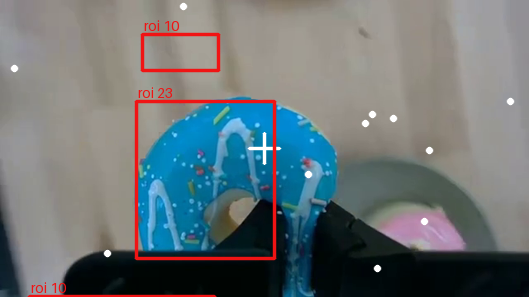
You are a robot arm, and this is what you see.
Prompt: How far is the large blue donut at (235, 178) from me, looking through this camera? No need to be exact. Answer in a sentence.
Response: It's about 9cm away.

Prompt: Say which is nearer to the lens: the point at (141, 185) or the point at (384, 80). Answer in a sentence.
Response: It's the point at (141, 185).

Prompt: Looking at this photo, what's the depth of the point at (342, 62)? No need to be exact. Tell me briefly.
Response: Roughly 23cm.

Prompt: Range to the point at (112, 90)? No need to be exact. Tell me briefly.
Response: About 24cm from the camera.

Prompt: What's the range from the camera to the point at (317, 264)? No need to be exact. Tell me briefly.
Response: 7cm from the camera.

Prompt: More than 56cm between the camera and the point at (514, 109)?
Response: no

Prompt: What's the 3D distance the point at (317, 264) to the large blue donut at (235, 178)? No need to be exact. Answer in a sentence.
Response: They're about 4cm apart.

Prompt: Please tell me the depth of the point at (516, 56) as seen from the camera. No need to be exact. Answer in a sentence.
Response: The camera is 23cm from the point at (516, 56).

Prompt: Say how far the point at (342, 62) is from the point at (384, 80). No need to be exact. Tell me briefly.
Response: 4cm

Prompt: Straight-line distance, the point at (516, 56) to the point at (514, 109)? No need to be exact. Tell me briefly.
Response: Straight line: 5cm.

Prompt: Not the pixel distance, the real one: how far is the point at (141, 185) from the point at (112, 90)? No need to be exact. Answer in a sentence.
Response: I'd say 18cm.

